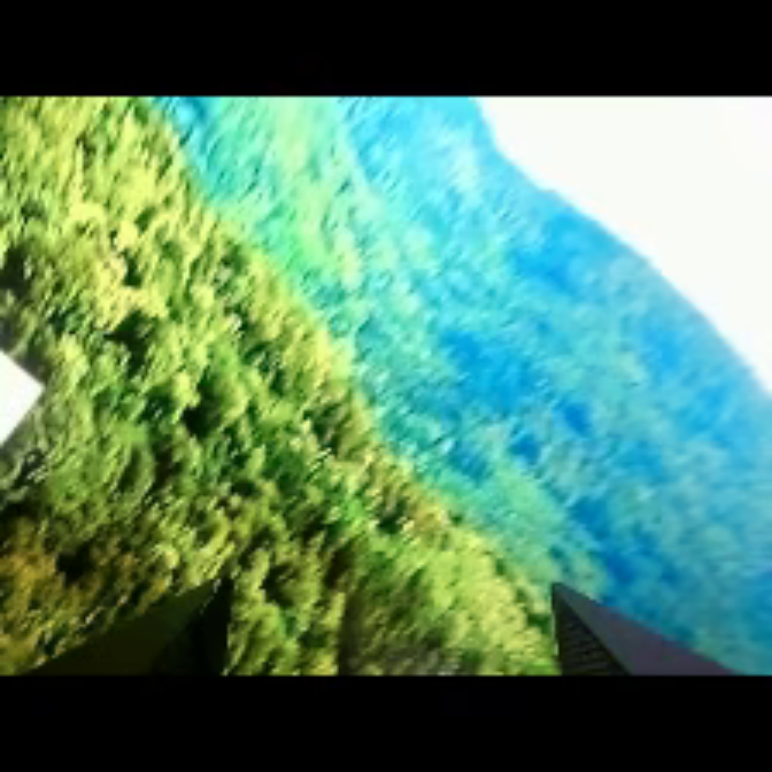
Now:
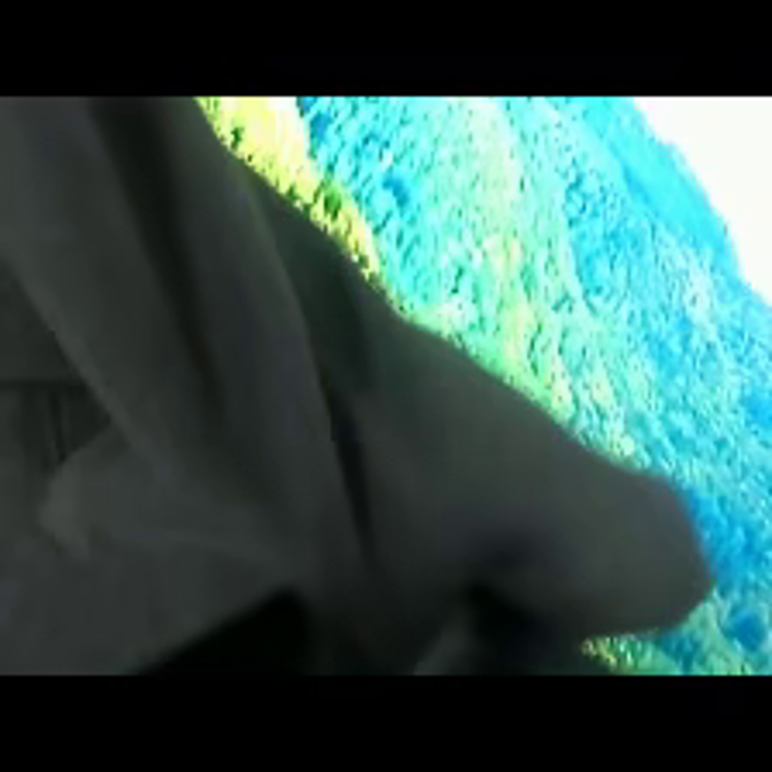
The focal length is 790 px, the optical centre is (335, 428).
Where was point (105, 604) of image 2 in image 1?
out of view
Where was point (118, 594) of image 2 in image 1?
out of view
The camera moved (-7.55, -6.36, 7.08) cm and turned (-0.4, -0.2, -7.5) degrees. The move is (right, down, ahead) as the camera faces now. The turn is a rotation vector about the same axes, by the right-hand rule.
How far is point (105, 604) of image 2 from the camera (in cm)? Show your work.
Same point in image 1: out of view, so can't triangulate
Estimated depth ≈ 20.4 cm
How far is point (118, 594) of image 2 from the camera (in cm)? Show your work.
Same point in image 1: out of view, so can't triangulate
Estimated depth ≈ 20.4 cm
